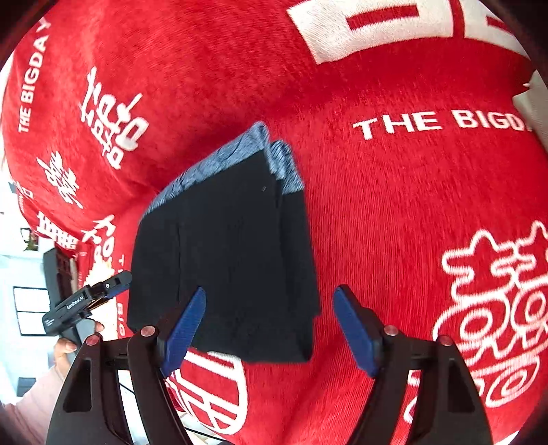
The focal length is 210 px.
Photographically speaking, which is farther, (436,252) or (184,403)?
(184,403)

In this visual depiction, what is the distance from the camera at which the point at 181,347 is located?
0.247 ft

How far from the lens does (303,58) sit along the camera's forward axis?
136mm

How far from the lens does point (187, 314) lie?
8.6 cm

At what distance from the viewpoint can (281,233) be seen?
0.547 feet

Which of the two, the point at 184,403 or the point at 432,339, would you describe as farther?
the point at 184,403

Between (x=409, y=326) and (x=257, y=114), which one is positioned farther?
(x=257, y=114)

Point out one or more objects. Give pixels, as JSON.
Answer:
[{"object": "pants", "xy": [226, 260]}]

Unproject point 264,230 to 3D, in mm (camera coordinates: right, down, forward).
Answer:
(-3, -3, 171)

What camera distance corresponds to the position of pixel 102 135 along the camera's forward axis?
212 mm

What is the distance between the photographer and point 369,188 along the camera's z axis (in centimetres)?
17.1

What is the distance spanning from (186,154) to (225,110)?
0.104 metres

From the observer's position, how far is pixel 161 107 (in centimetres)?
18.3

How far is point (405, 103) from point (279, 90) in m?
0.134

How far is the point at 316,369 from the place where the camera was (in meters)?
0.161

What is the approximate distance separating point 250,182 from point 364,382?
0.205 metres

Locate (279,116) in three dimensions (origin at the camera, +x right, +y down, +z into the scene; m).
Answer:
(0.012, -0.135, 0.216)

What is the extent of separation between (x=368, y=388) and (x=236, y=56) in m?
0.310
